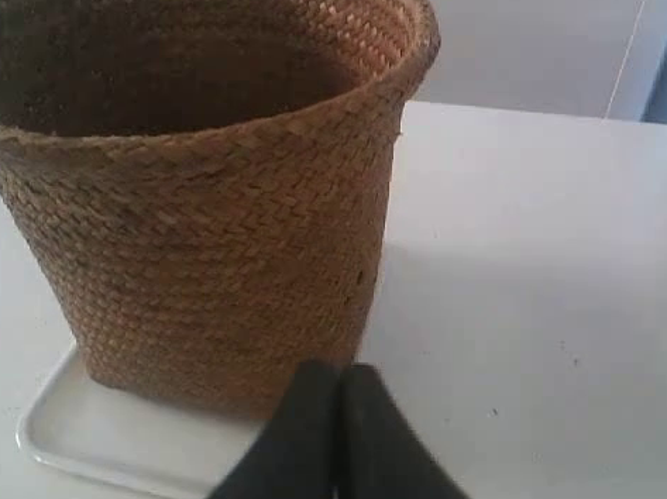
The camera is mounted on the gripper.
Q1. Estimate depth: the basket at pixel (192, 162). In mm, please.
A1. About 273 millimetres.

Q2. Report the point-to-point distance between the basket at pixel (192, 162) and the tray at pixel (102, 437). In mm, please.
A2. Somewhere around 254 millimetres.

Q3. Need to know if point (623, 79) is further from the camera than the tray at pixel (102, 437). True or false?
A3. True.

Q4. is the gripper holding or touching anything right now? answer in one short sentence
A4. the gripper doesn't appear to be holding anything.

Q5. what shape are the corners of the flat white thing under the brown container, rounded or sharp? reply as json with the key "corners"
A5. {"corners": "rounded"}

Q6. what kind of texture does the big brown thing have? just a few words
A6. woven, braided-looking

Q7. Checking: how far is point (623, 79) from point (247, 285)? In mm, please.
A7. Somewhere around 925 millimetres.

